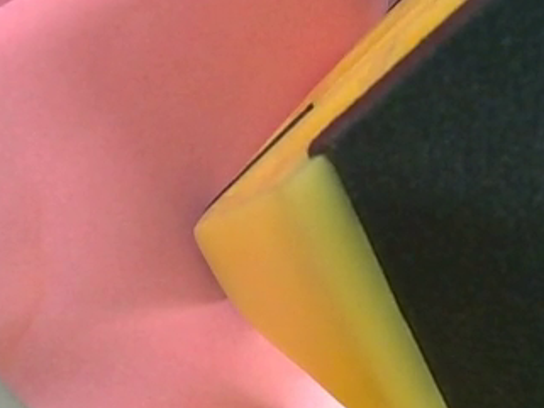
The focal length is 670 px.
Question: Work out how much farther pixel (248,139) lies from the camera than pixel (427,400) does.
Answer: 0.034 m.

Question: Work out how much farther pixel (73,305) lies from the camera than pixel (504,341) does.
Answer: 0.030 m.

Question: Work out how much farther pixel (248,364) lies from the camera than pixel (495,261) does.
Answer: 0.044 m.

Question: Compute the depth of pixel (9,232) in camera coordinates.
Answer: 0.075 m.

